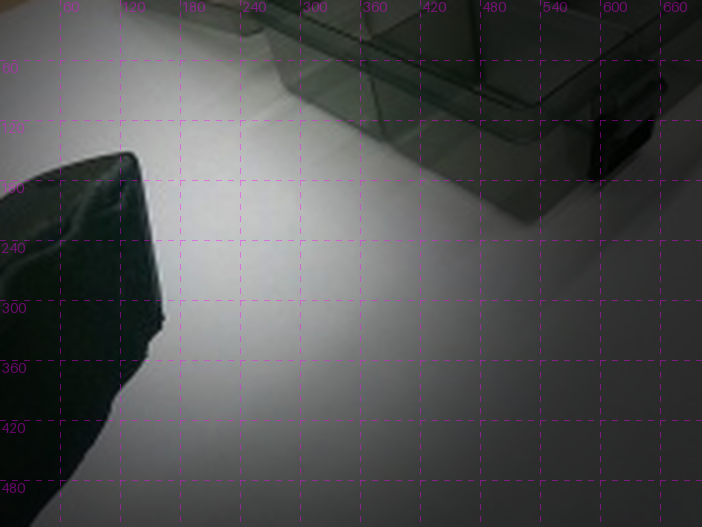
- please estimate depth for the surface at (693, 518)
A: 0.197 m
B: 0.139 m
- B
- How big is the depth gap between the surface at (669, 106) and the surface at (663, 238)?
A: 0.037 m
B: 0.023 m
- A
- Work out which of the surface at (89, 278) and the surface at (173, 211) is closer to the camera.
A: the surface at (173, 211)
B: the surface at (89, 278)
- B
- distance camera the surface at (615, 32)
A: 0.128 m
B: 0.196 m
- B
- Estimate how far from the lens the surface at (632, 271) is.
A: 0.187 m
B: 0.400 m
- A
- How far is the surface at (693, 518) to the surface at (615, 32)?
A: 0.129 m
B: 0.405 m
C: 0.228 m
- A
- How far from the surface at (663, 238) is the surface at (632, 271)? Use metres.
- 0.016 m
